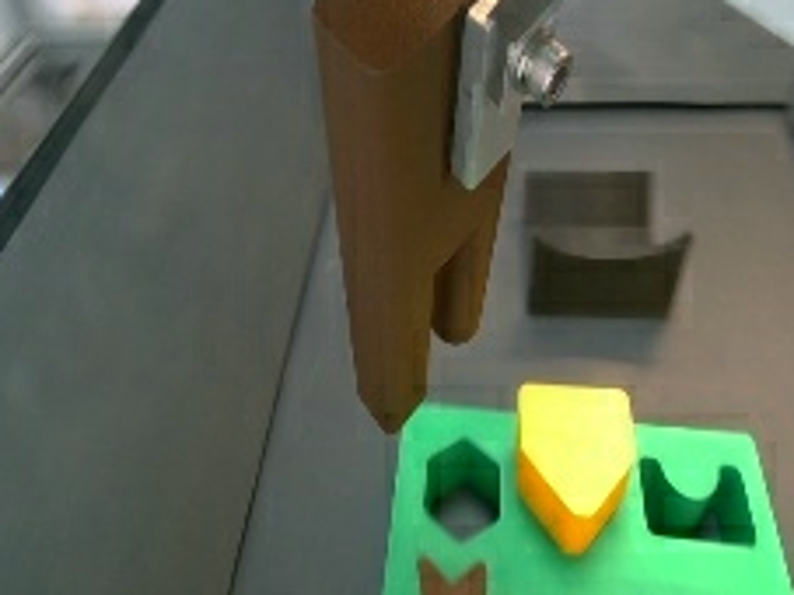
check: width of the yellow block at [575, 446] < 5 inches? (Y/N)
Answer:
Y.
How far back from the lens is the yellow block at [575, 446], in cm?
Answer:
Maybe 30.5 centimetres.
